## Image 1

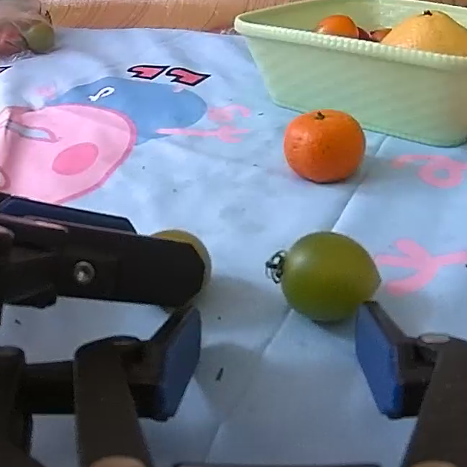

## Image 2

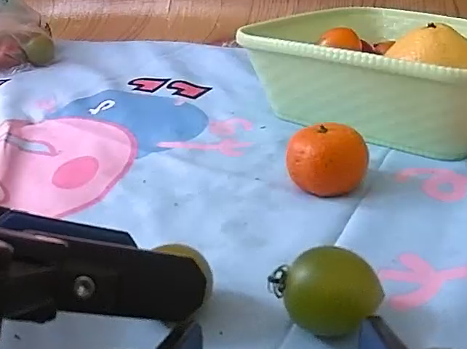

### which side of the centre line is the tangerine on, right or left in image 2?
right

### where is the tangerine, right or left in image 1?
right

